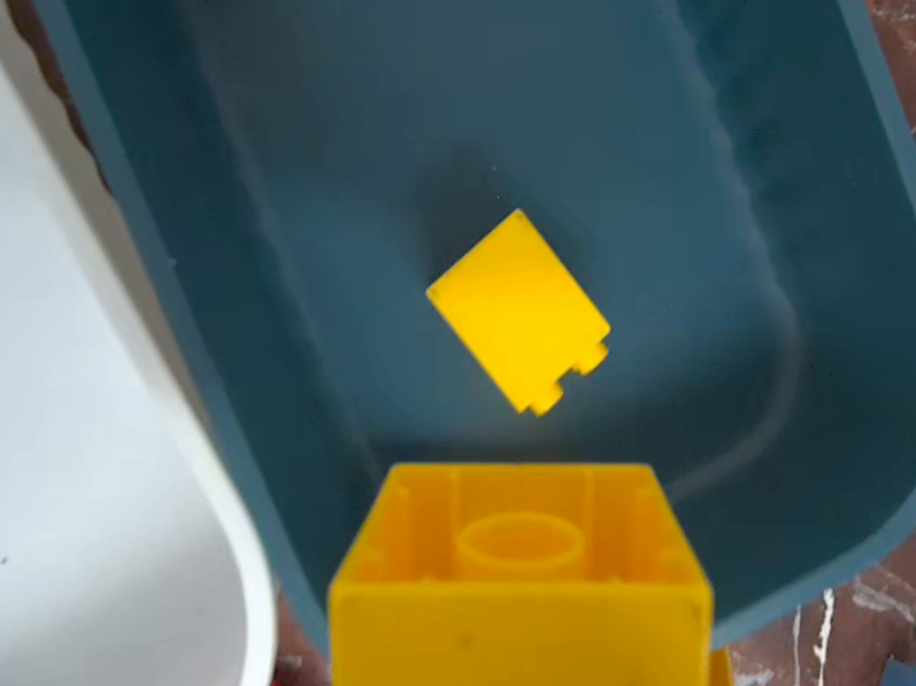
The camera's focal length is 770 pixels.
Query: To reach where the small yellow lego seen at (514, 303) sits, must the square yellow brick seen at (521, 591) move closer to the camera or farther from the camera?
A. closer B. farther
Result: B
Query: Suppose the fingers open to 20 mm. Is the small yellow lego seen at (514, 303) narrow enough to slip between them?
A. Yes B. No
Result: B
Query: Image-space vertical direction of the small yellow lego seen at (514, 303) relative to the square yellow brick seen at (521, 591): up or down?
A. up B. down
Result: A
